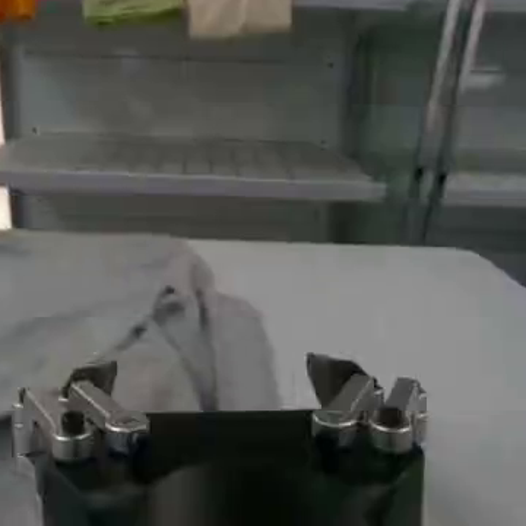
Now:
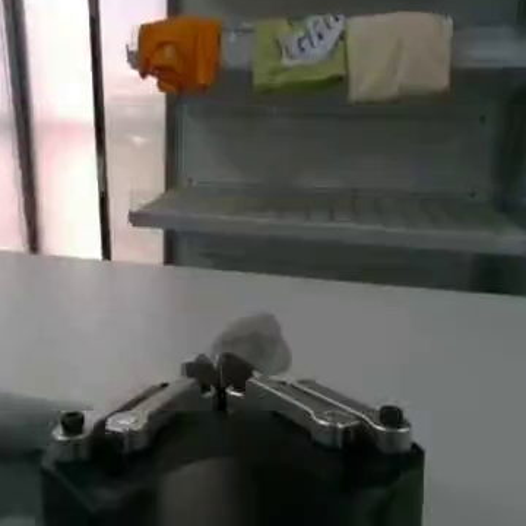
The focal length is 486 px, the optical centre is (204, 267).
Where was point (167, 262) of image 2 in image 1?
[16, 226]
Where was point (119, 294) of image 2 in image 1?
out of view
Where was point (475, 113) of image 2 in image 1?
[323, 58]
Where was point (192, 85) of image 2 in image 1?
[12, 15]
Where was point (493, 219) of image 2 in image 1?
[339, 166]
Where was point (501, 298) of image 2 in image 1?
[330, 250]
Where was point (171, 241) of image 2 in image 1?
[17, 202]
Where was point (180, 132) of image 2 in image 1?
[15, 74]
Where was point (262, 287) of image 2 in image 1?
[70, 253]
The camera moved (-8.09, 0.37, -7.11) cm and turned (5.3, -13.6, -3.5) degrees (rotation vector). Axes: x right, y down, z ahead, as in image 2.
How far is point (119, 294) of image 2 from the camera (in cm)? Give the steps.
In image 1: out of view, so can't triangulate
Estimated depth: about 52.6 cm
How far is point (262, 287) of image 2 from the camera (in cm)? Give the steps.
In image 1: (70, 253)
Lens distortion: small
Without the rotation = (70, 253) rotated by (-5.3, 13.6, 3.5) degrees = (188, 293)
Disparity in x = 188 - 262 = -74 px
Pixels from centre = 188 - 204 = -16 px
Depth = (focal length * move right - pixels from centre * move ahead) / disparity = (486 * (-8.09) - (-16) * (-7.11)) / (-74) = (-3931.74 - 113.76) / (-74) = -4045.5 / (-74) = 54.7 cm
